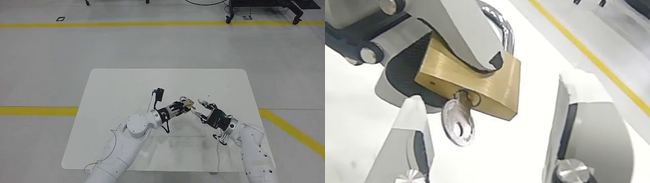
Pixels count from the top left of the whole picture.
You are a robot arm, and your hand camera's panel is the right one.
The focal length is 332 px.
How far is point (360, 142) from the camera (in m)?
0.280
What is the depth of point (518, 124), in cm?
37.4
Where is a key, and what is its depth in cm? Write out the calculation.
Location: (461, 122)
Endpoints: (453, 98), (462, 147)
Span in the image = √((462 - 453)² + (147 - 98)²) = 50 px
Real span ≈ 1.9 cm
Distance from the camera = focal length · real span / span in the image = 332 · 1.9 / 50 = 12.6 cm
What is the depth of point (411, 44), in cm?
14.6
